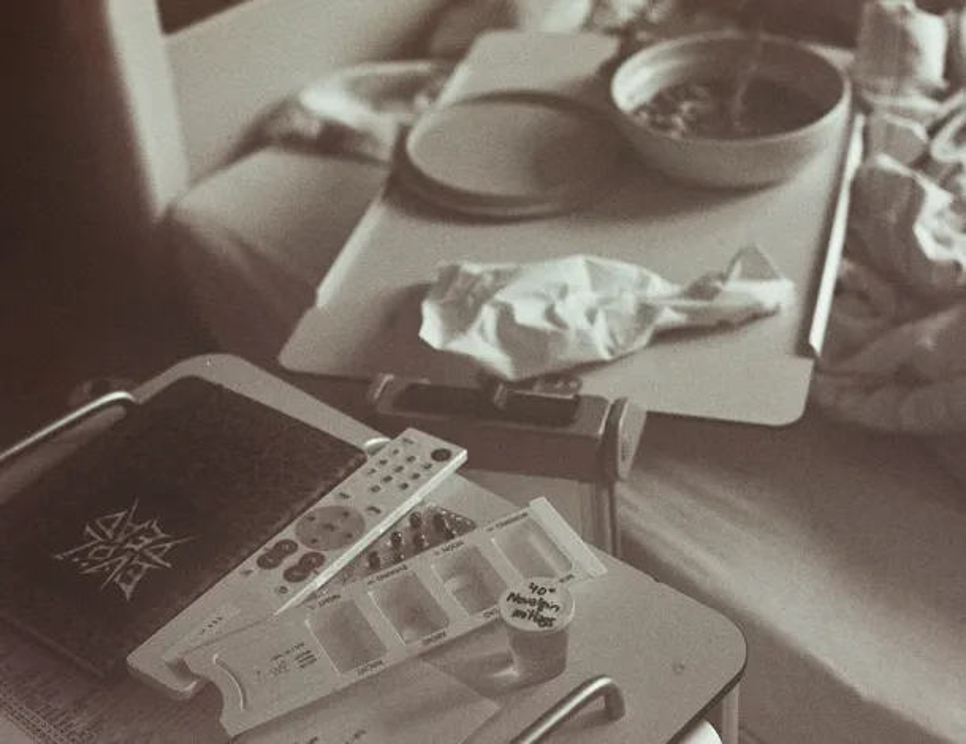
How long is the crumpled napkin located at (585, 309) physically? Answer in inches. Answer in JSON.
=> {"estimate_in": 9.3}
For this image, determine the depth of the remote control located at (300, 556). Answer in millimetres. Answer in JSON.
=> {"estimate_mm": 1045}
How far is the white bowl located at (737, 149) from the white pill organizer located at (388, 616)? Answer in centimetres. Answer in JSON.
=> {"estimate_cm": 45.0}
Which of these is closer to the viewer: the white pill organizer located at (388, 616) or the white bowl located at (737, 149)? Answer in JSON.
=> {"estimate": "white pill organizer"}
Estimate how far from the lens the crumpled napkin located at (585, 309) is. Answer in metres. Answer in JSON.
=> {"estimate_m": 1.186}
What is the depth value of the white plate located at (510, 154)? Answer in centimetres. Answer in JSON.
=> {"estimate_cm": 135.3}
